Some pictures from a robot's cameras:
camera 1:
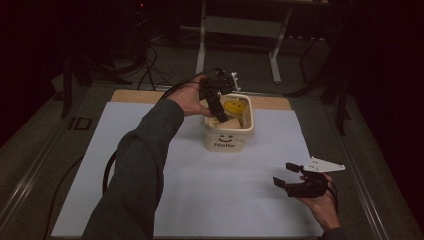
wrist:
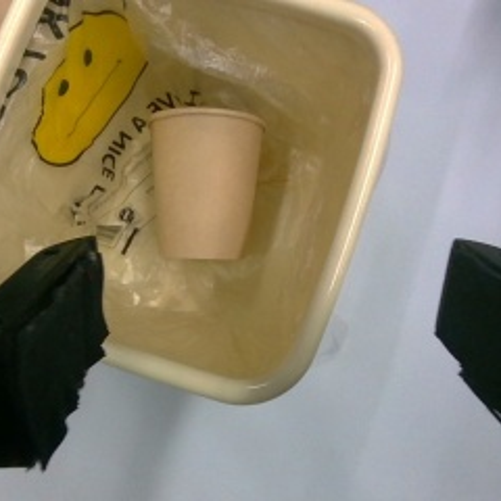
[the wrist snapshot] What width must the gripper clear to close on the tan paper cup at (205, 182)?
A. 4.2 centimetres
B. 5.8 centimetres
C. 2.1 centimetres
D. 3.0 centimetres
B
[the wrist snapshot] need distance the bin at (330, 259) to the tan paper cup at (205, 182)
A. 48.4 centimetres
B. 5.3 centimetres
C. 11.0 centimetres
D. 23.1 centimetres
C
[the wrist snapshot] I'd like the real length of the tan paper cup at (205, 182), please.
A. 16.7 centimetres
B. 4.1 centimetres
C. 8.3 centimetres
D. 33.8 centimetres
C
